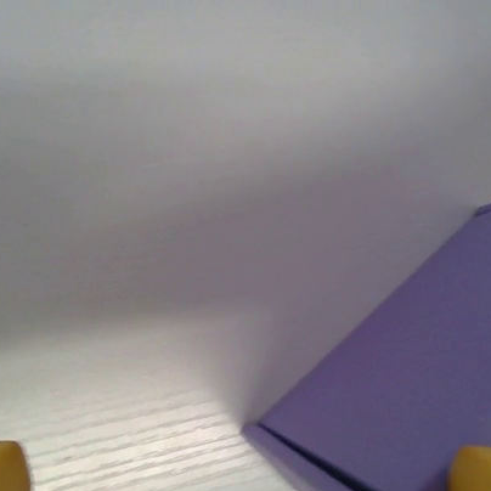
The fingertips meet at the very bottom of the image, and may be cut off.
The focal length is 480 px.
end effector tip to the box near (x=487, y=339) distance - 7.6 cm
